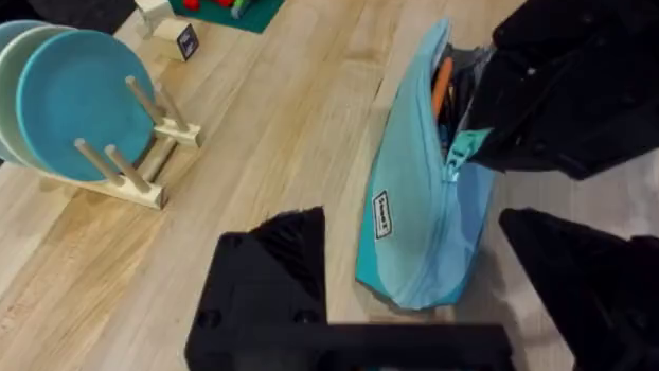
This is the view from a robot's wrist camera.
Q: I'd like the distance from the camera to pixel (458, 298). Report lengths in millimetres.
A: Roughly 278 millimetres
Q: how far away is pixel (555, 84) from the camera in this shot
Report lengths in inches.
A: Roughly 6.6 inches
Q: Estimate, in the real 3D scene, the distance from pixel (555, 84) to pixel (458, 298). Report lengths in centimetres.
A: Roughly 16.6 centimetres
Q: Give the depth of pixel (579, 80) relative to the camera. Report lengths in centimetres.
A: Roughly 15.8 centimetres
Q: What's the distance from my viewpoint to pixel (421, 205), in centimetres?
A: Roughly 23.2 centimetres
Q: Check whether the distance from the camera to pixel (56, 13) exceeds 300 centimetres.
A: Nope
